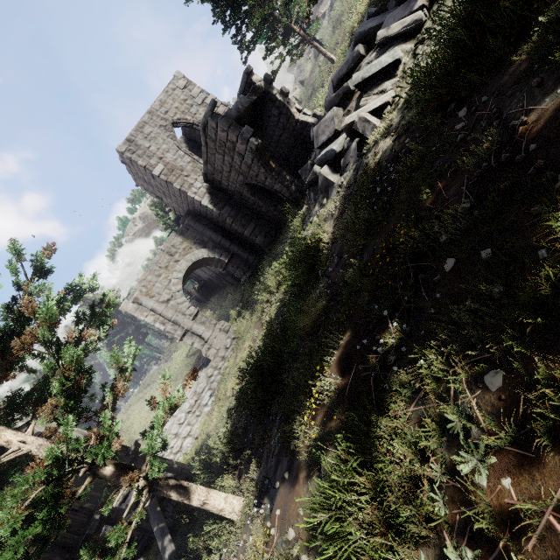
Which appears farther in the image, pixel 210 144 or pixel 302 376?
pixel 210 144

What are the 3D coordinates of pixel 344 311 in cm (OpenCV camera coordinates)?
(96, 47, 416)

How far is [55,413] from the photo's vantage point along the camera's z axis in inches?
162

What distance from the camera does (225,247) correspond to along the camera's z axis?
18188mm

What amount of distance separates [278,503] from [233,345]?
12.7 m

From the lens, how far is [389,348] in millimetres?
2947

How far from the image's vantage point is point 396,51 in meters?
5.84

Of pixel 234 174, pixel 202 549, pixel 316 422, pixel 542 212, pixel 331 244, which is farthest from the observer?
pixel 234 174

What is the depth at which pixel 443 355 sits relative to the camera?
2.23 metres

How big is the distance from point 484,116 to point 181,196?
15.9 m

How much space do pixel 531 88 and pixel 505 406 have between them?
106 inches

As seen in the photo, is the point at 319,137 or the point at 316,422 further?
the point at 319,137

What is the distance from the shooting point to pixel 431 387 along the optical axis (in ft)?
7.20

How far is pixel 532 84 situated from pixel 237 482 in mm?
7916

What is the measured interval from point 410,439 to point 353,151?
6.18 meters

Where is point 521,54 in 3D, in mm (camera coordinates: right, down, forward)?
(2374, -2219, 2758)

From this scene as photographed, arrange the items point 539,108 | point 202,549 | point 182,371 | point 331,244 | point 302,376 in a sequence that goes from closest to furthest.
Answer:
point 539,108
point 302,376
point 331,244
point 202,549
point 182,371

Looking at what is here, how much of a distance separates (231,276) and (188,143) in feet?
37.6

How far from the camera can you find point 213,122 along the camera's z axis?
10391 mm

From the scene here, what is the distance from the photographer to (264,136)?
14.9 metres

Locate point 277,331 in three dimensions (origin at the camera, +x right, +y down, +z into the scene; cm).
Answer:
(-6, 136, 743)

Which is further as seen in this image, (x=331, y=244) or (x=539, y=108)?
(x=331, y=244)

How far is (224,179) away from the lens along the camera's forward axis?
14.3 meters
